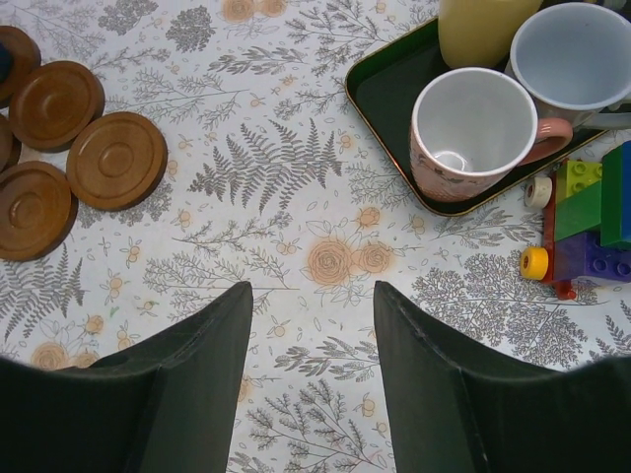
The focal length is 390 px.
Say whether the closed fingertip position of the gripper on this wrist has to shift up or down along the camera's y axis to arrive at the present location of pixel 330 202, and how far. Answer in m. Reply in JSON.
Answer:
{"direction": "up", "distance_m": 0.056}

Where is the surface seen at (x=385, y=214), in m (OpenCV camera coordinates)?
(0.065, -0.025, 0.361)

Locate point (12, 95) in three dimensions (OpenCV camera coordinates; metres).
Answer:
(-0.350, -0.168, 0.442)

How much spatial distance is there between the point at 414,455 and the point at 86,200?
1.347 ft

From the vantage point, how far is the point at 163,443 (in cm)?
6.6

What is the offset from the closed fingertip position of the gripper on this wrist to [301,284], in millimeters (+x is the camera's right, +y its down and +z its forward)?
(-12, 21, 207)

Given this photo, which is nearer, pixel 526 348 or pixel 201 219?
pixel 526 348

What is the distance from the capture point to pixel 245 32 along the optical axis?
42.9 cm

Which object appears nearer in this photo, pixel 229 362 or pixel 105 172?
pixel 229 362

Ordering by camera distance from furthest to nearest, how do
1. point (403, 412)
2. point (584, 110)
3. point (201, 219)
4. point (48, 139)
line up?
point (48, 139) → point (201, 219) → point (584, 110) → point (403, 412)

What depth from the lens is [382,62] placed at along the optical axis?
0.384m

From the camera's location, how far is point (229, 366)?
0.109 metres

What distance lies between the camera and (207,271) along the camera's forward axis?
0.371 metres

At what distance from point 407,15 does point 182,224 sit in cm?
32.1

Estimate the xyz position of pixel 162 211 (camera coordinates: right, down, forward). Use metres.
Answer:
(-0.156, -0.030, 0.392)

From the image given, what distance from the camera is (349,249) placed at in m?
0.358

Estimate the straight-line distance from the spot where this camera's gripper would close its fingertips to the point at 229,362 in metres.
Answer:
0.049

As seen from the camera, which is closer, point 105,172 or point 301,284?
point 301,284

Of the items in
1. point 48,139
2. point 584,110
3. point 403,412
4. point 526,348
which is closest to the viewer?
point 403,412

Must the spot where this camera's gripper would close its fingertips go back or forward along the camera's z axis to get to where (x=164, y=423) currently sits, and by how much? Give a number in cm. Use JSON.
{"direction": "back", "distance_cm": 8.5}

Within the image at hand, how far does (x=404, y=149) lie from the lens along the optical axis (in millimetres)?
367

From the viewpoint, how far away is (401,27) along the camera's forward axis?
40.5cm

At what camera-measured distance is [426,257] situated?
1.138ft

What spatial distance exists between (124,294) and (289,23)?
336 mm

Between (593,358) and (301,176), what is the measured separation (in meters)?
0.295

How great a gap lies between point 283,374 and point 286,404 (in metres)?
0.025

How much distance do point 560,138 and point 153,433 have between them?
315 mm
